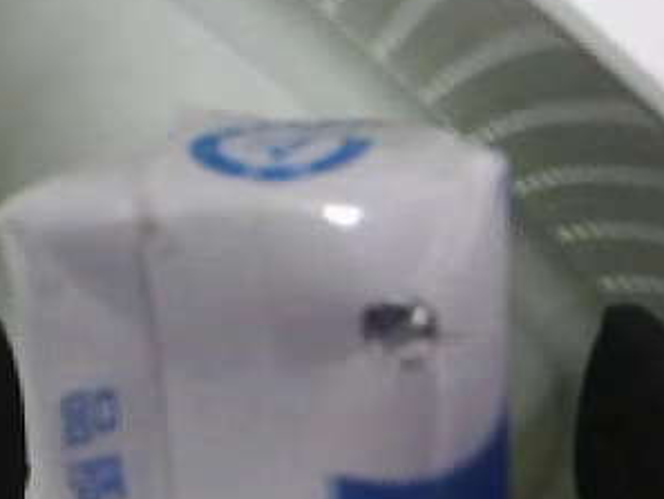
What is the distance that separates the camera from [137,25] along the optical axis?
8.19 inches

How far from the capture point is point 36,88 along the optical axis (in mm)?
209

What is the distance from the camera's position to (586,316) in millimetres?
233

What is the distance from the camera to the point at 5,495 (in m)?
0.116

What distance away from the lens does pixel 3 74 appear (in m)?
0.209

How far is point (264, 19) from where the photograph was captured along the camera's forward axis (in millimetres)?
209

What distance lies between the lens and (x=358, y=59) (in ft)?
0.707

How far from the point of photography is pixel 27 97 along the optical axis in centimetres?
20.9
